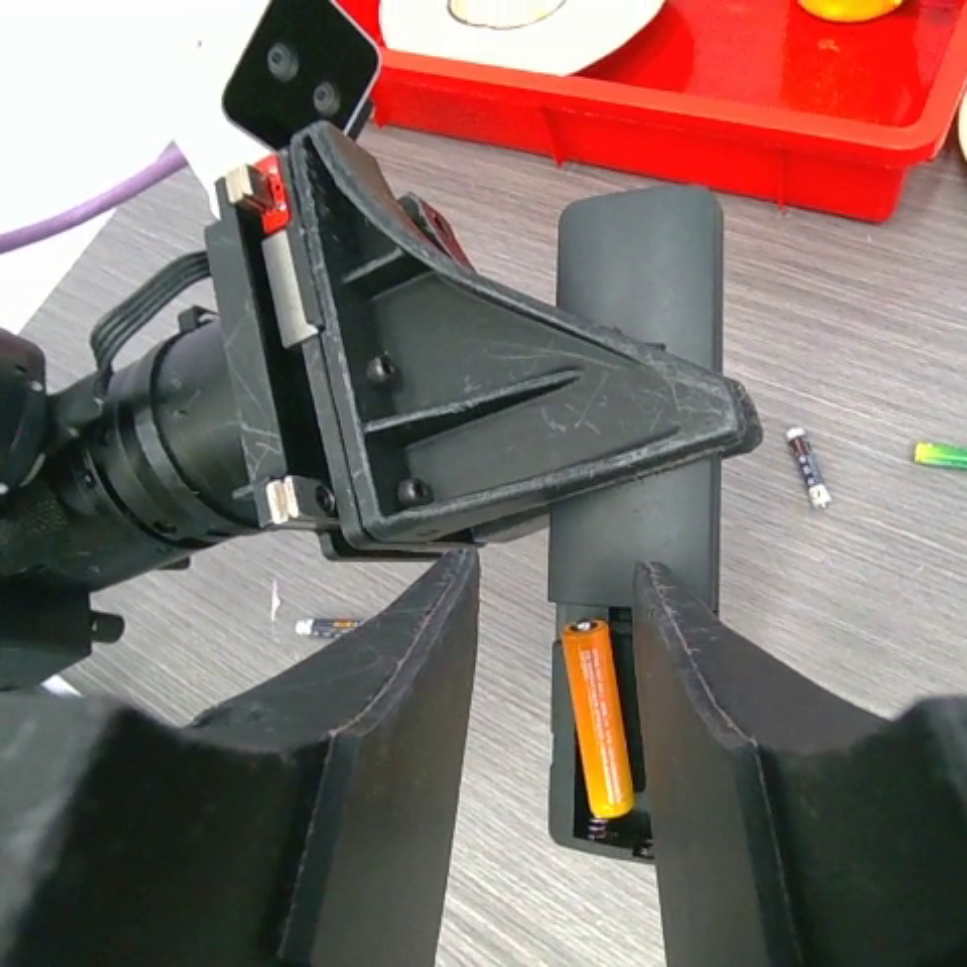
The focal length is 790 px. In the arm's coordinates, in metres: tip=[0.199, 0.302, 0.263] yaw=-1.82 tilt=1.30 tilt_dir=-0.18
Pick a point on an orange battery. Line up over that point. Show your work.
Orange battery: pixel (599, 714)
Spot straight below the gripper: (587, 615)
Error right in the image ≈ 0.001 m
Error up in the image ≈ -0.021 m
Image right, in the arm's axes = (cos(yaw), sin(yaw)) = (cos(-1.82), sin(-1.82)) = (-0.247, -0.969)
Image up, in the arm's axes = (-sin(yaw), cos(yaw)) = (0.969, -0.247)
Move = error right × image right + error up × image up = 0.001 × (-0.247, -0.969) + (-0.021) × (0.969, -0.247) = (-0.021, 0.004) m
Target = tip + move = (0.199, 0.302) + (-0.021, 0.004) = (0.178, 0.306) m
Distance to move = √((-0.021)² + 0.004²) = 0.021 m
Lined up already (within 0.02 m)? 0.021 ≥ 0.02, so no
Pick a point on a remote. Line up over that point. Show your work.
Remote: pixel (639, 303)
Spot straight below the gripper: (587, 615)
Error right in the image ≈ 0.018 m
Error up in the image ≈ 0.062 m
Image right, in the arm's axes = (cos(yaw), sin(yaw)) = (cos(-1.82), sin(-1.82)) = (-0.247, -0.969)
Image up, in the arm's axes = (-sin(yaw), cos(yaw)) = (0.969, -0.247)
Move = error right × image right + error up × image up = 0.018 × (-0.247, -0.969) + 0.062 × (0.969, -0.247) = (0.056, -0.033) m
Target = tip + move = (0.199, 0.302) + (0.056, -0.033) = (0.255, 0.269) m
Distance to move = √(0.056² + (-0.033)²) = 0.065 m
Lined up already (within 0.02 m)? 0.065 ≥ 0.02, so no
